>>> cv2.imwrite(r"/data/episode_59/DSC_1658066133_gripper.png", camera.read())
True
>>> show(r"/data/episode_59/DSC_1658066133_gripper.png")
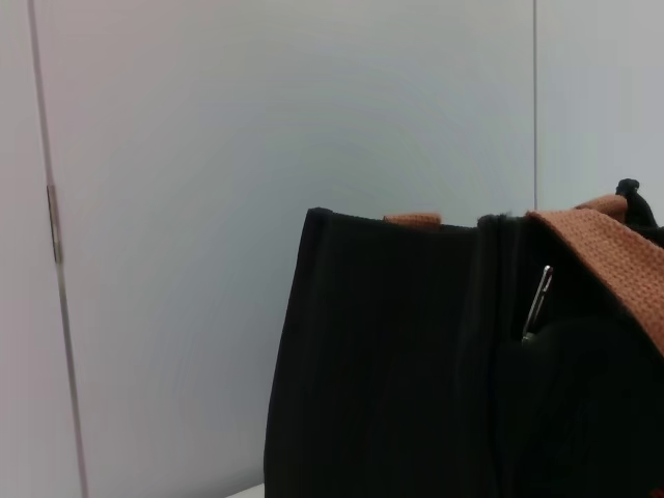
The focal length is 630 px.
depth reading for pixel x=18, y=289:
34.7 centimeters.
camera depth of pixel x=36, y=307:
35.3 centimeters.
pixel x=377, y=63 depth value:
46.4 centimeters.
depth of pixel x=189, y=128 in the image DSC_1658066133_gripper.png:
38.9 centimeters.
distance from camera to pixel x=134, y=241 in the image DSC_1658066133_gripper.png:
37.9 centimeters.
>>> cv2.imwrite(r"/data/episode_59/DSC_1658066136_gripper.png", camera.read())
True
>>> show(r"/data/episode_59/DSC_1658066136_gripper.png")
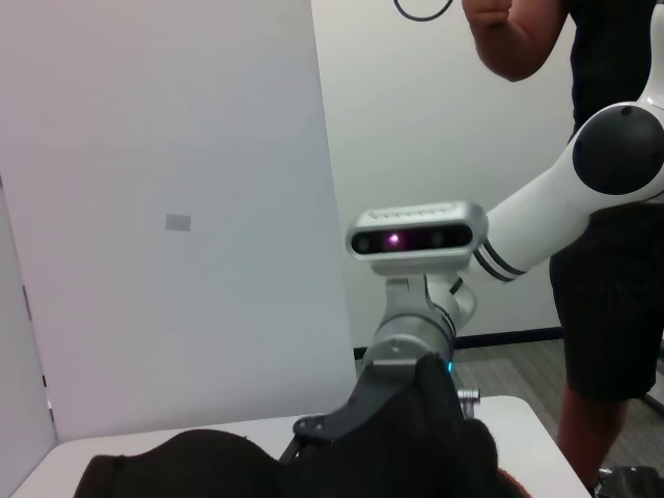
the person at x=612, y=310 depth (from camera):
115.5 centimeters.
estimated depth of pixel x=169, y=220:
78.0 centimeters.
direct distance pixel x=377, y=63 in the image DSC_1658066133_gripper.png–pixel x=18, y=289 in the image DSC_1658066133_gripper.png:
28.4 centimeters.
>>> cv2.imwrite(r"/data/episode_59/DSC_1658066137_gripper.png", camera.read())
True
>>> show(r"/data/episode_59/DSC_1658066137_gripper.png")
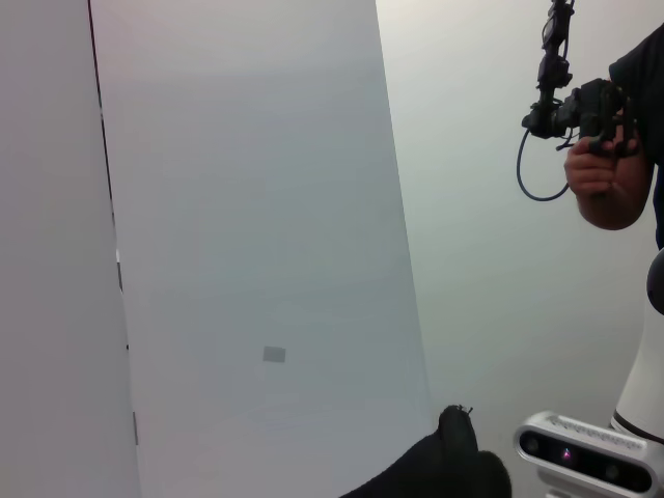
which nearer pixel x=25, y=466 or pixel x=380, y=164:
Pixel x=25, y=466.
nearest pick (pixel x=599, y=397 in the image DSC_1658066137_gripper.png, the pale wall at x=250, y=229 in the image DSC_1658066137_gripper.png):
The pale wall at x=250, y=229 in the image DSC_1658066137_gripper.png.
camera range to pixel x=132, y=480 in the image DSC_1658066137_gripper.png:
82.8 centimeters.
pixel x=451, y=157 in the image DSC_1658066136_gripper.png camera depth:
241.5 centimeters.
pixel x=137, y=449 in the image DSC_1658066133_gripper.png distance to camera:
39.6 centimeters.
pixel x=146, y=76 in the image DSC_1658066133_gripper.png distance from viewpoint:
37.2 centimeters.
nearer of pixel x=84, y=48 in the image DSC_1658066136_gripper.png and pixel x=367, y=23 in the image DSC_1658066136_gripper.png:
Pixel x=84, y=48 in the image DSC_1658066136_gripper.png.
